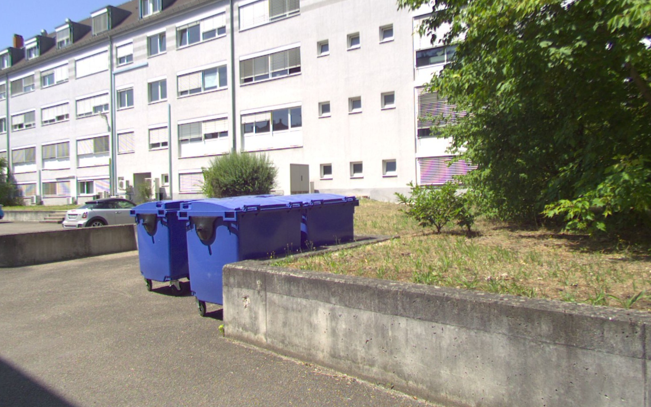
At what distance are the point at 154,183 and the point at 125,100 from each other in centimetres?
700

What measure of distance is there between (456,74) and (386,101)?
50.0 feet

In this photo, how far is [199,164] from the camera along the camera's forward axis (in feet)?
85.8

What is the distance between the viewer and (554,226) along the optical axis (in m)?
7.26

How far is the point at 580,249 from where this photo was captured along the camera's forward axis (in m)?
4.86

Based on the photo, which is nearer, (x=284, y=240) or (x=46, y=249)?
(x=284, y=240)

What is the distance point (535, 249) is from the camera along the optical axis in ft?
15.8

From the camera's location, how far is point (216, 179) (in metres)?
18.8

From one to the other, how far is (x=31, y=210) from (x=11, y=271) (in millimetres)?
27873

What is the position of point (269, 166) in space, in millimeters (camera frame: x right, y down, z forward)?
(-2583, -1652, 19608)

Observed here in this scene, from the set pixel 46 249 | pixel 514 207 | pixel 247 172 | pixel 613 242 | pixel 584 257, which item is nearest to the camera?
pixel 584 257

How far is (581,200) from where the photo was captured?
15.4ft

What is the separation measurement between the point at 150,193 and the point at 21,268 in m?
14.7

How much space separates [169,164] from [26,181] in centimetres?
1856

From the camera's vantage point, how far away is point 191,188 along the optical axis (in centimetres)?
2664

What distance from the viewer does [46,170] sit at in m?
35.1

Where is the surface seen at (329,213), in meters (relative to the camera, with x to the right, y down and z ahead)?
(0.04, 0.13, 5.89)

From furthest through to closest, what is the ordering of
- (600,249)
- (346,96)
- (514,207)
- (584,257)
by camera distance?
(346,96)
(514,207)
(600,249)
(584,257)

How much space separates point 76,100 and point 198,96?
13.5 metres

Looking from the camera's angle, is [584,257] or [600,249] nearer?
[584,257]

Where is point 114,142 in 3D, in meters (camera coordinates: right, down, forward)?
(-15.20, -4.22, 30.13)

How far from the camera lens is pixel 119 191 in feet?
96.6

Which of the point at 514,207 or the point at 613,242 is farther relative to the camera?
the point at 514,207
